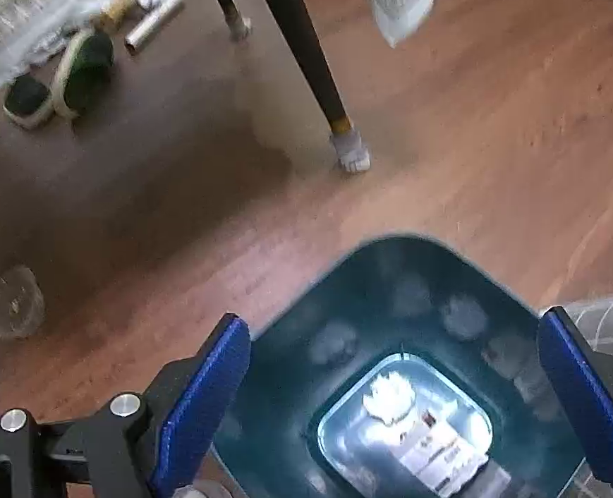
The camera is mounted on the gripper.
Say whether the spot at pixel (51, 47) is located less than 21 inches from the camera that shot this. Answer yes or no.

No.

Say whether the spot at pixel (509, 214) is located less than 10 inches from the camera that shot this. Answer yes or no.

No.

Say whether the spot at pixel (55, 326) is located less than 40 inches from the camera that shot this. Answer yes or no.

Yes.

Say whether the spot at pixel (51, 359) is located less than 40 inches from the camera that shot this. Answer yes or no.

Yes.

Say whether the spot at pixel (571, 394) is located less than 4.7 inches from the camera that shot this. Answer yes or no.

Yes.

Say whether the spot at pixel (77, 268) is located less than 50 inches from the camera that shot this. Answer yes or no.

Yes.

